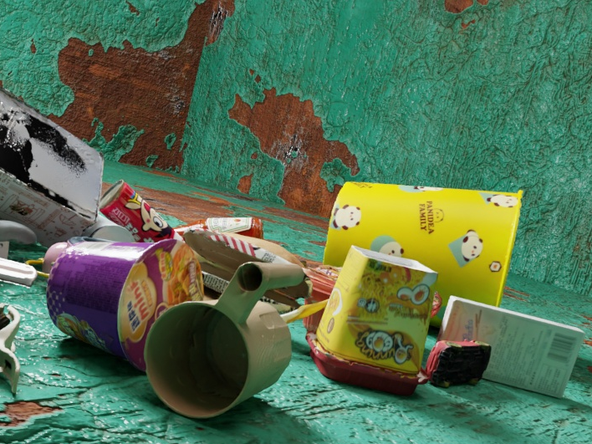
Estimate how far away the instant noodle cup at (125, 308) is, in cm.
64.9
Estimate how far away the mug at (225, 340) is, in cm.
58.3
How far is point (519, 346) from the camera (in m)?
0.89
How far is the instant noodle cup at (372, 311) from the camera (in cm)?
77.5
